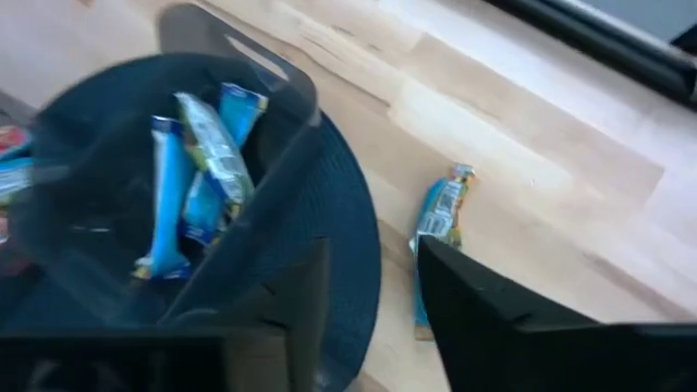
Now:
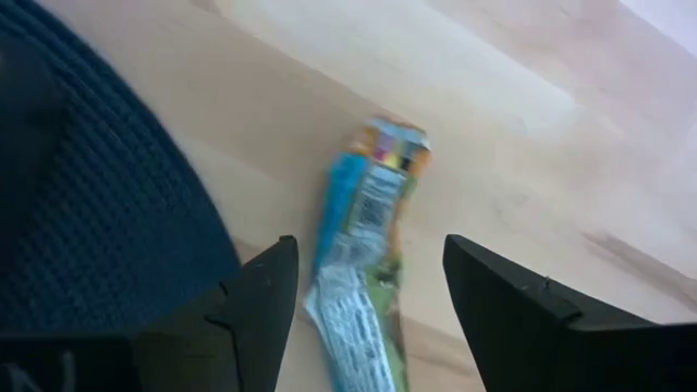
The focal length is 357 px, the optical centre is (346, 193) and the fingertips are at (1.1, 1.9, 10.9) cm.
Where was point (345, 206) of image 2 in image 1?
[435, 198]
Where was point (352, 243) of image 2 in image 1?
[435, 217]
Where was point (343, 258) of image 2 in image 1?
[430, 225]
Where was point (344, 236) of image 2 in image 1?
[432, 214]
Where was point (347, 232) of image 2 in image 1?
[434, 211]
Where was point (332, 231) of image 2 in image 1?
[427, 211]
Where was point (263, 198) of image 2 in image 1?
[394, 199]
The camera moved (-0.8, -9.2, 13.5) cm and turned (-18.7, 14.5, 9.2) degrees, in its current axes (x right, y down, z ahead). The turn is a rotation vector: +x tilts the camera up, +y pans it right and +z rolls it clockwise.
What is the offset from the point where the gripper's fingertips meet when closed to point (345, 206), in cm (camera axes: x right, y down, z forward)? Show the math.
In image 1: (435, 198)
Lens distortion: small
Without the rotation = (435, 198) rotated by (18.7, -14.5, -9.2) degrees = (335, 72)
Parallax in y = 72 - 206 = -134 px
Pixels from centre = 72 - 193 = -121 px
Depth = (focal length * move down - pixels from centre * move ahead) / parallax = (357 * (-9.2) - (-121) * 13.5) / (-134) = (-3284.4 - (-1633.5)) / (-134) = -1650.9 / (-134) = 12.3 cm
Right of the camera = (x - centre x) * depth / focal length = (345 - 346) * 12.3 / 357 = 0.0 cm
Down from the camera = (y - centre y) * depth / focal length = (206 - 193) * 12.3 / 357 = 0.4 cm
From the fingertips = (right, down, depth) - fingertips = (0.0, 0.4, 12.3) - (1.1, 1.9, 10.9) = (-1.1, -1.5, 1.4) cm
Between the fingers? no
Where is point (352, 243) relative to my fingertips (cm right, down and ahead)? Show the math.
In image 1: (435, 217)
Lens distortion: small
Without the rotation = (435, 217) rotated by (18.7, -14.5, -9.2) degrees = (337, 92)
Parallax in y = 92 - 243 = -151 px
Pixels from centre = 92 - 193 = -101 px
Depth = (focal length * move down - pixels from centre * move ahead) / parallax = (357 * (-9.2) - (-101) * 13.5) / (-151) = (-3284.4 - (-1363.5)) / (-151) = -1920.9 / (-151) = 12.7 cm
Right of the camera = (x - centre x) * depth / focal length = (352 - 346) * 12.7 / 357 = 0.2 cm
Down from the camera = (y - centre y) * depth / focal length = (243 - 193) * 12.7 / 357 = 1.8 cm
From the fingertips = (right, down, depth) - fingertips = (0.2, 1.8, 12.7) - (1.1, 1.9, 10.9) = (-0.9, -0.1, 1.8) cm
Between the fingers? no
